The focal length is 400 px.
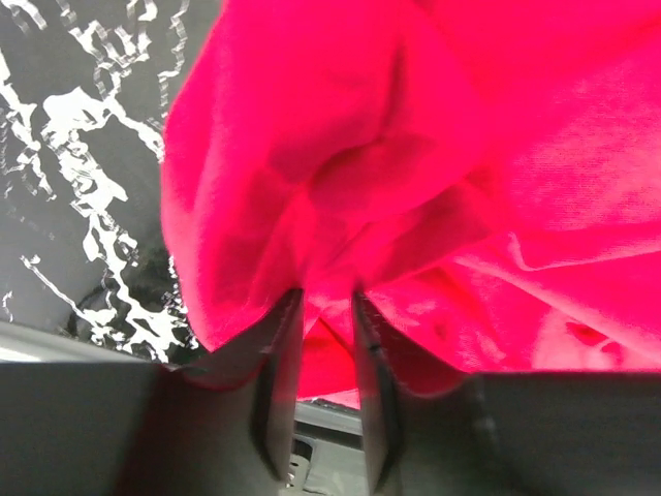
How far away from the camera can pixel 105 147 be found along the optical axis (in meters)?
0.147

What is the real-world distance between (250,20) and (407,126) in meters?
0.048

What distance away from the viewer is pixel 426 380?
2.86 inches

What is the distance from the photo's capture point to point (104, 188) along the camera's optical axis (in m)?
0.160

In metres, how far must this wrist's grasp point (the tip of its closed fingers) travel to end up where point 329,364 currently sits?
0.034

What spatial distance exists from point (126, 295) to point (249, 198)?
125 millimetres

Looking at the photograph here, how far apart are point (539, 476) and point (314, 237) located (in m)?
0.107

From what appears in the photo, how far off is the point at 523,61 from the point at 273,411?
0.100 m

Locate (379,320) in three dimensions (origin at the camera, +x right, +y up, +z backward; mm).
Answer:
(13, -20, -114)

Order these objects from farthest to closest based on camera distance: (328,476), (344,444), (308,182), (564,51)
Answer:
(328,476), (344,444), (308,182), (564,51)

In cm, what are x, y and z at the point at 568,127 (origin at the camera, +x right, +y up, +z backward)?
(6.2, 3.3, -10.4)

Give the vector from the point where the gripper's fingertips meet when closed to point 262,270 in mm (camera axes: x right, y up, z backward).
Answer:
(-21, 13, 18)

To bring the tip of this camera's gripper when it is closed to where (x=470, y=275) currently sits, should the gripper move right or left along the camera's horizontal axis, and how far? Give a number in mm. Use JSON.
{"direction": "right", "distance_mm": 51}

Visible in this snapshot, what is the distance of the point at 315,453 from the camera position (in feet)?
0.899

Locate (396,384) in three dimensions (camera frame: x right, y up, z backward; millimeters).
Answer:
(11, -22, -67)

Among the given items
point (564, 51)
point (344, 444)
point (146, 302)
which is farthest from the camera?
point (344, 444)

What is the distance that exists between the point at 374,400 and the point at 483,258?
64 mm

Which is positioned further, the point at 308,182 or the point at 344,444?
the point at 344,444

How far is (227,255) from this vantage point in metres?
0.124

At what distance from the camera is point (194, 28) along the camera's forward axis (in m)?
0.115

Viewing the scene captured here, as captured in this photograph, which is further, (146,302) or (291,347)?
(146,302)

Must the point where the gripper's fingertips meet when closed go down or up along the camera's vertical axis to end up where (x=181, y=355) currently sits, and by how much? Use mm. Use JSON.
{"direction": "down", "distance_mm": 40}

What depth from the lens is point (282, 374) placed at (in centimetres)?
9.4

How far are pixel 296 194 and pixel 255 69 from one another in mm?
36

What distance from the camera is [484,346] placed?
0.500ft

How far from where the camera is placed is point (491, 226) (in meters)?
0.122

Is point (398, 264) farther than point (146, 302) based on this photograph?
No
